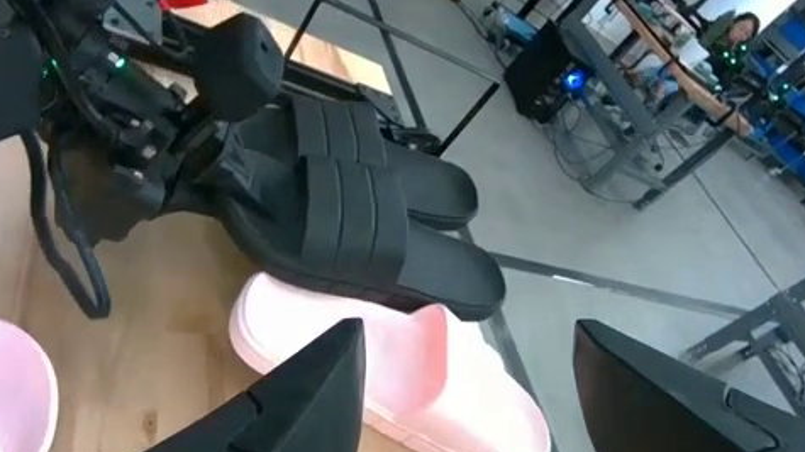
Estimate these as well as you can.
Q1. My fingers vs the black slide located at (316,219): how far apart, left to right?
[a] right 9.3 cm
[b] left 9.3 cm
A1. b

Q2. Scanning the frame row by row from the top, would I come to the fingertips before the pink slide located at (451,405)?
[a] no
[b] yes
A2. b

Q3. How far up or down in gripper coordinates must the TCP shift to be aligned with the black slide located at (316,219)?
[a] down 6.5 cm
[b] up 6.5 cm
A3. a

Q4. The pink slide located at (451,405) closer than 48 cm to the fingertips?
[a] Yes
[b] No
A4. a

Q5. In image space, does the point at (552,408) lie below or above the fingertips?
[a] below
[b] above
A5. a

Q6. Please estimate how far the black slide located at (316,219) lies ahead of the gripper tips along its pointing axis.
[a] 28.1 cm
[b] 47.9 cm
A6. a

